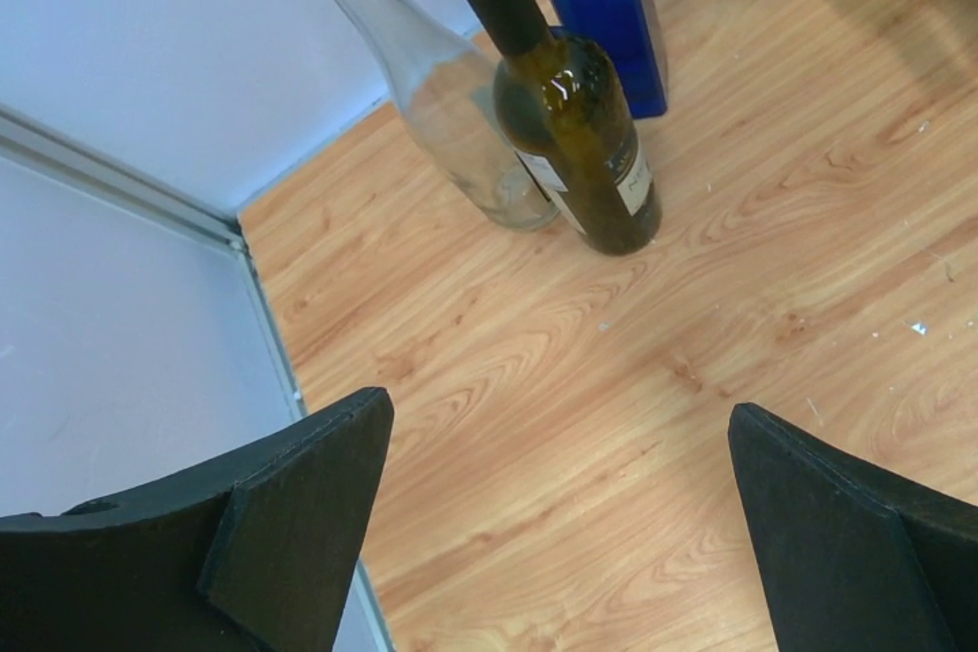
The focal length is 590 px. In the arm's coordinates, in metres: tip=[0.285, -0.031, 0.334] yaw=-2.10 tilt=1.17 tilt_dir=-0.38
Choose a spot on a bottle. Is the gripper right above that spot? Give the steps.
Bottle: pixel (560, 102)
Where the gripper would land: (702, 469)
Offset right in the picture: about -0.043 m
Offset up in the picture: about 0.182 m
Picture right, in the arm's axes = (cos(yaw), sin(yaw)) = (cos(-2.10), sin(-2.10)) = (-0.505, -0.863)
Picture up, in the arm's axes = (-sin(yaw), cos(yaw)) = (0.863, -0.505)
Move = offset right * picture right + offset up * picture up = -0.043 * (-0.505, -0.863) + 0.182 * (0.863, -0.505) = (0.179, -0.055) m
Goal = tip + move = (0.285, -0.031) + (0.179, -0.055) = (0.464, -0.086) m
Length of the move = sqrt(0.179^2 + (-0.055)^2) = 0.187 m
Lined up (within 0.02 m)? 0.187 >= 0.02, so no
